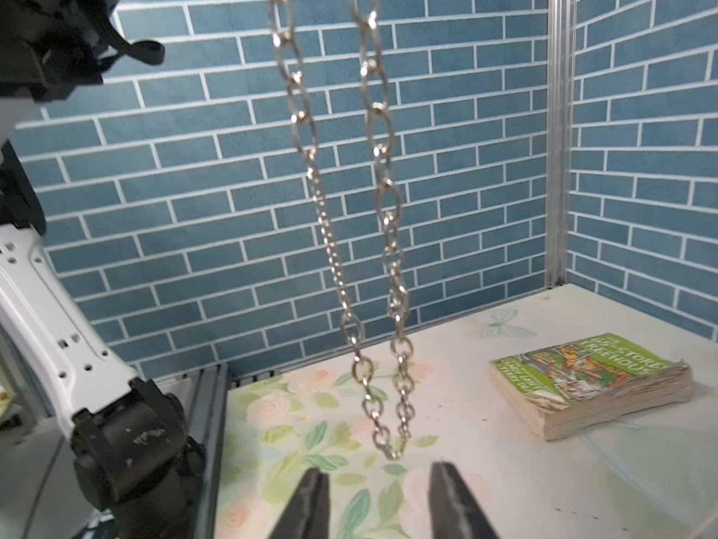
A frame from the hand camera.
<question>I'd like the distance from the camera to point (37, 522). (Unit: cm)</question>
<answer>It's 42.9 cm away.</answer>
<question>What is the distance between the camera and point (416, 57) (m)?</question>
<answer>0.632 m or so.</answer>
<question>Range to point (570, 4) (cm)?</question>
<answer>Close to 65.1 cm.</answer>
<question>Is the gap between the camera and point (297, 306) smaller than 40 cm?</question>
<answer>no</answer>
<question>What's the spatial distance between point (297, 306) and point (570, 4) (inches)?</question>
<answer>Estimated: 28.2 in.</answer>
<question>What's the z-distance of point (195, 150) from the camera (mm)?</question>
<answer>About 576 mm.</answer>
